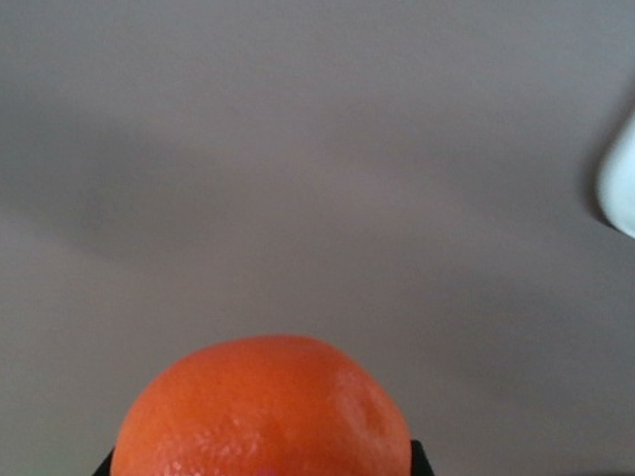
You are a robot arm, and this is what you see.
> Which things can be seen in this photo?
A shiny, rounded orange-red object with small dark parts beside it, part of a white object, and a plain greyish surface.
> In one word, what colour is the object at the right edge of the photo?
White
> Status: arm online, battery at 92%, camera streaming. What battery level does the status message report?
92%
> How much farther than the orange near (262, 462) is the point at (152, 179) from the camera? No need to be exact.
22 cm, approximately.
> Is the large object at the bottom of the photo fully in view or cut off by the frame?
It is cut off by the bottom of the frame.
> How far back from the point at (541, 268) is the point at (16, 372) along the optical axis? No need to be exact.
Just about 5 cm.
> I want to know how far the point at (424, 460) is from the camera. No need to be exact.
I'd say 14 cm.
